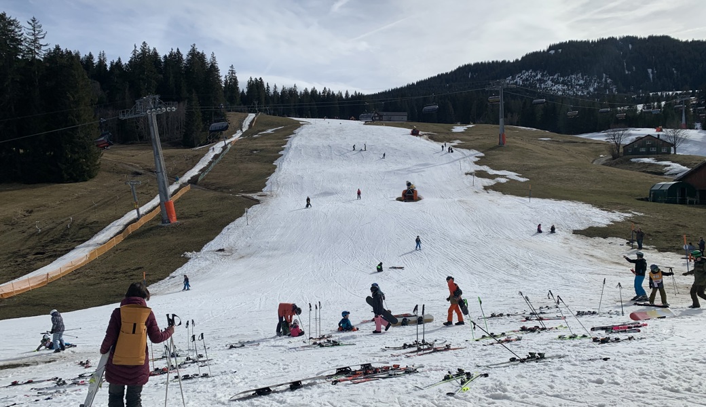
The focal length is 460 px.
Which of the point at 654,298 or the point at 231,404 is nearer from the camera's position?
the point at 231,404

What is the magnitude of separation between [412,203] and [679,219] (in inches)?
846

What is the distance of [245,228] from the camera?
40656mm

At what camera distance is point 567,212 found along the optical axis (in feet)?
129

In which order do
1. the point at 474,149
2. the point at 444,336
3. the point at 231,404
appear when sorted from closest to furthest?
1. the point at 231,404
2. the point at 444,336
3. the point at 474,149

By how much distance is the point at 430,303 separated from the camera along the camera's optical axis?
1930cm

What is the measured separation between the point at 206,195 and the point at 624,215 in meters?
41.7

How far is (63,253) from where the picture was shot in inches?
1556

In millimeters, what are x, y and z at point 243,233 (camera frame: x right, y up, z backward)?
(-9397, -2531, -39781)

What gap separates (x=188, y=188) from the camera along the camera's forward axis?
55.0m

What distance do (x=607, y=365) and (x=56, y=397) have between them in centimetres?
989

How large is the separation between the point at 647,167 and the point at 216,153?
65.8 m

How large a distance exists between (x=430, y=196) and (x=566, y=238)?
17.8 meters

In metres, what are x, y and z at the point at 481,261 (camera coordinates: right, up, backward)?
(8.03, -3.62, -28.97)

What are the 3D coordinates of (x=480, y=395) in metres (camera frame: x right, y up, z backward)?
(1.97, -2.97, -7.18)

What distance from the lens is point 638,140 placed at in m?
79.1

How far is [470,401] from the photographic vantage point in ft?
22.8

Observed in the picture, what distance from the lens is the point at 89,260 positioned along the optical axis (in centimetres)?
3678

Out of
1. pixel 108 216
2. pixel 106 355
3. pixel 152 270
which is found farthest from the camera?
pixel 108 216

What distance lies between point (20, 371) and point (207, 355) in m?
4.97

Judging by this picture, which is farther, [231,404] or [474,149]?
[474,149]

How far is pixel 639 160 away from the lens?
71812 mm

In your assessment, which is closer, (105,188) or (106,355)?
(106,355)
